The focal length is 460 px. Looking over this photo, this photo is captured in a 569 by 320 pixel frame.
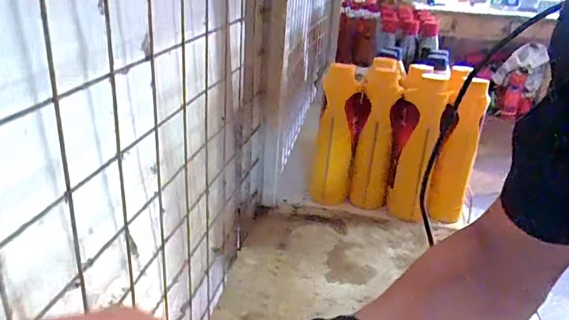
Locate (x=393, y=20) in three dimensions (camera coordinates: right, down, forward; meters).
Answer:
(0.300, -0.387, 1.262)

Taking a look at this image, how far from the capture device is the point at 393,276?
0.64 meters

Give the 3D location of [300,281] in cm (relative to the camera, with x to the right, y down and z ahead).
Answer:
(2.1, 16.4, 61.6)

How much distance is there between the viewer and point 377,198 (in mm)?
794

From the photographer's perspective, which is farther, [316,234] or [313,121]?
[313,121]

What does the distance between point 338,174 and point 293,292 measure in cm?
29.3

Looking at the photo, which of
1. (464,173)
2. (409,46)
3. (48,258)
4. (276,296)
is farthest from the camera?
(409,46)

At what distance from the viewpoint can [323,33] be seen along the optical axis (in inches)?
61.36

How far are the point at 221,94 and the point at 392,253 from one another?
346 mm

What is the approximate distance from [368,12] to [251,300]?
1456 millimetres

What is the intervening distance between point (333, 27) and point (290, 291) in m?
1.23

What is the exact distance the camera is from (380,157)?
2.537 feet

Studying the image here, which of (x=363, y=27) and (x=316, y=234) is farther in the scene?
(x=363, y=27)

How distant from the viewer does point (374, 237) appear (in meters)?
0.71

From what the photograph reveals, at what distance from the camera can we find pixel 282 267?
0.64 meters

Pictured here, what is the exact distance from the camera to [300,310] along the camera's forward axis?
569mm

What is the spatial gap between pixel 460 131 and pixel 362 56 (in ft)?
3.98

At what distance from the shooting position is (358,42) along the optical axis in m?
1.83

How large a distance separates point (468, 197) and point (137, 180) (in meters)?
0.56

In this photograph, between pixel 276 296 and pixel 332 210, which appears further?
pixel 332 210

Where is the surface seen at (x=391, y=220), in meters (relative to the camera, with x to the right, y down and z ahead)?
(0.180, 0.102, 0.765)

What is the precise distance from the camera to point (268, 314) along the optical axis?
55.5cm

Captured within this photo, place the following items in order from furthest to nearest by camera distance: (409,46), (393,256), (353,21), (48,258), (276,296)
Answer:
(353,21)
(409,46)
(393,256)
(276,296)
(48,258)
